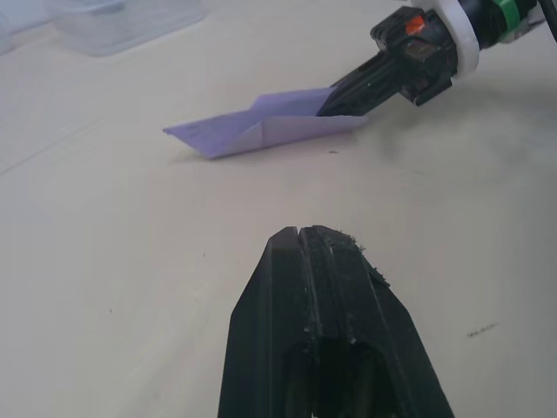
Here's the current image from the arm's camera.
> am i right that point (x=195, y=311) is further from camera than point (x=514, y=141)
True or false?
False
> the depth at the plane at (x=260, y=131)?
About 250 mm
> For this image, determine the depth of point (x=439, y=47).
About 211 mm
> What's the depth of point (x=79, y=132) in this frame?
About 322 mm
